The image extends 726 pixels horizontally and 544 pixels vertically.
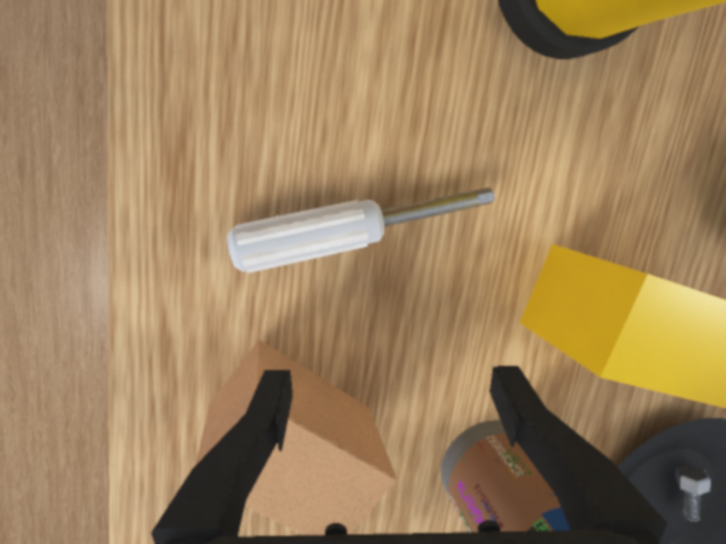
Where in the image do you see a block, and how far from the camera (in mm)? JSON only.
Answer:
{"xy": [631, 326], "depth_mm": 212}

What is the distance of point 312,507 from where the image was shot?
211 millimetres

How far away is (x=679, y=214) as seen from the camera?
11.43 inches

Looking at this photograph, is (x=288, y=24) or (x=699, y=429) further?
(x=699, y=429)

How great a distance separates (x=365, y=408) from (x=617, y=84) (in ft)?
0.801

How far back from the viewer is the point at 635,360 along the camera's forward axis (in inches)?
8.60

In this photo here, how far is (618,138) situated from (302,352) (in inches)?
9.04

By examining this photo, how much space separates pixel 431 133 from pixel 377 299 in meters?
0.099

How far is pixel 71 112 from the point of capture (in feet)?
3.216

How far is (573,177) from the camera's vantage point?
10.53 inches

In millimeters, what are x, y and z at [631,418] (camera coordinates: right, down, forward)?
(199, 109, 328)

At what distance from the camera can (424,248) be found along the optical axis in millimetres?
259

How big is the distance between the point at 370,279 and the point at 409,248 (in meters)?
0.029

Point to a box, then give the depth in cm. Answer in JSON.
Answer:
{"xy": [316, 451], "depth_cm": 20.3}

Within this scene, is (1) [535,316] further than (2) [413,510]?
No

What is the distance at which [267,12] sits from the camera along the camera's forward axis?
0.695 ft

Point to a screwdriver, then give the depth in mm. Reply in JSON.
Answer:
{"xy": [333, 228], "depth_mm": 222}

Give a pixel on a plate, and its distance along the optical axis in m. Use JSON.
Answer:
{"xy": [664, 485], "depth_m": 0.347}

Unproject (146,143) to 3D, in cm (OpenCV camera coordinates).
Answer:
(-10.6, -6.3, 21.6)

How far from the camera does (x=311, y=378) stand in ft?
0.833

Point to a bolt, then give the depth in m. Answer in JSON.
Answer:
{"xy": [692, 489], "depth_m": 0.331}

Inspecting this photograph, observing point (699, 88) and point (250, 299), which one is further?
point (699, 88)
